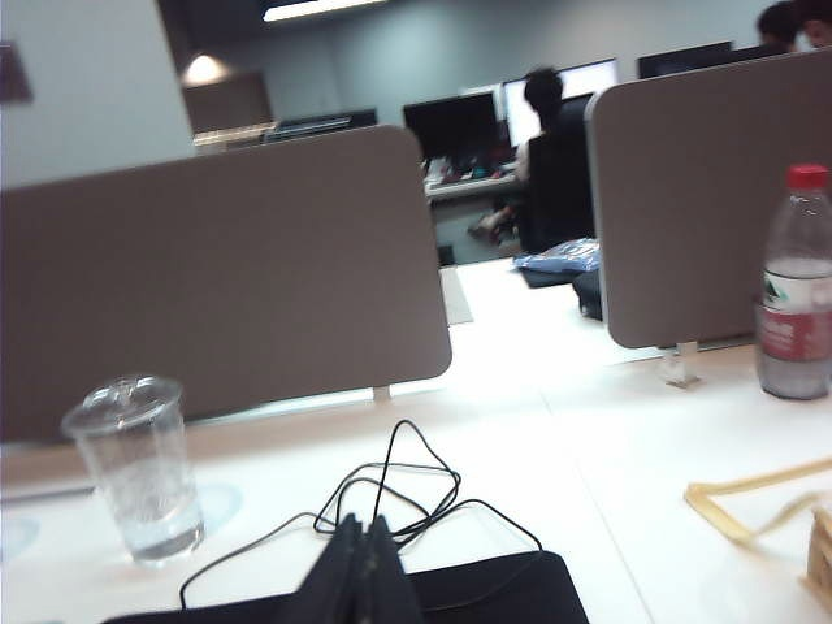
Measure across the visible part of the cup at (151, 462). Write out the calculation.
Real size ≈ 16.3 cm
Endpoints: (108, 385), (196, 544)
Size in pixels = √((196 - 108)² + (544 - 385)²) = 182 px
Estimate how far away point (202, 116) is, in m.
4.557
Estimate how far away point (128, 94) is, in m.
2.415
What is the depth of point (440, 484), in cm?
57.8
